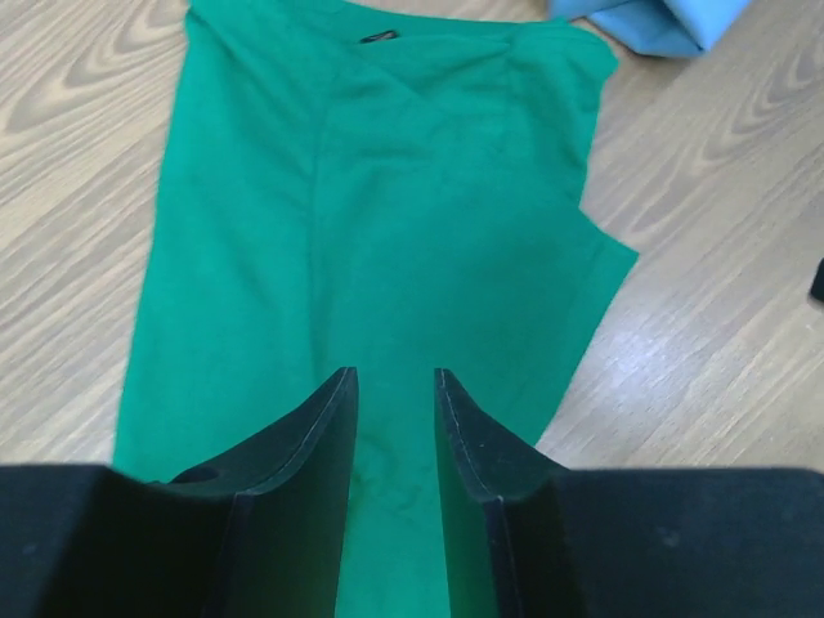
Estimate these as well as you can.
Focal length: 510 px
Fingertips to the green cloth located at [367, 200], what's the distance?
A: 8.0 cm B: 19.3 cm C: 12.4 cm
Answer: C
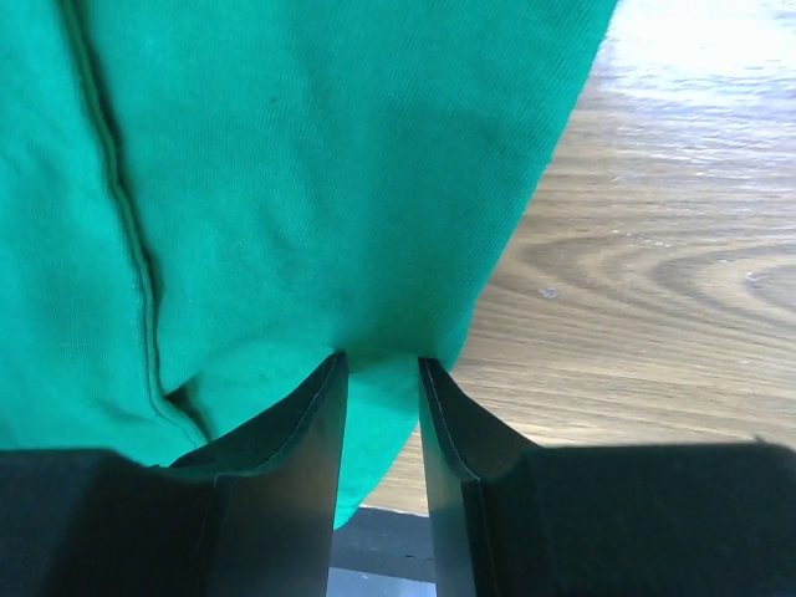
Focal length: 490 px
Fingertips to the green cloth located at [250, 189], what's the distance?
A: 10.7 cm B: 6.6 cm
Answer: B
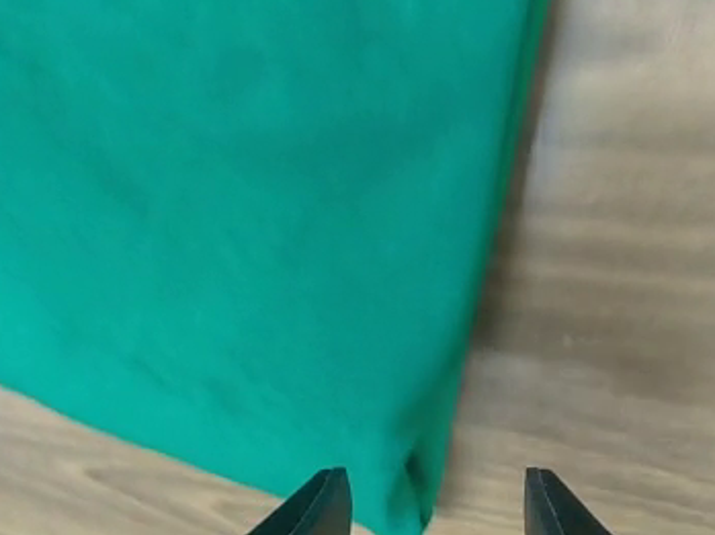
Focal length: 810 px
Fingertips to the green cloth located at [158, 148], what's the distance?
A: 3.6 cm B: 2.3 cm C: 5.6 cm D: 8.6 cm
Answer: D
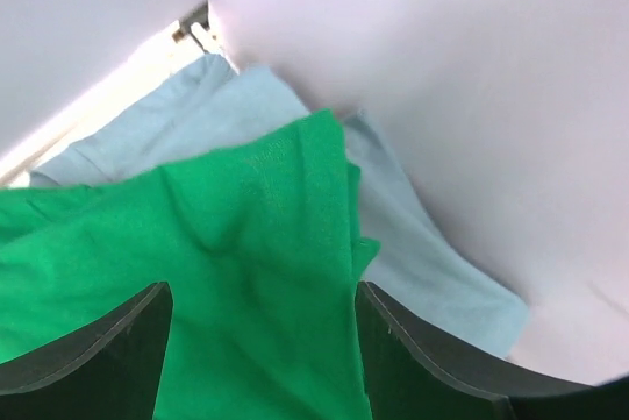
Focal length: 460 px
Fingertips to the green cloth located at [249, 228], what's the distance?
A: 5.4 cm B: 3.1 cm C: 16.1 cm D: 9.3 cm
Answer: A
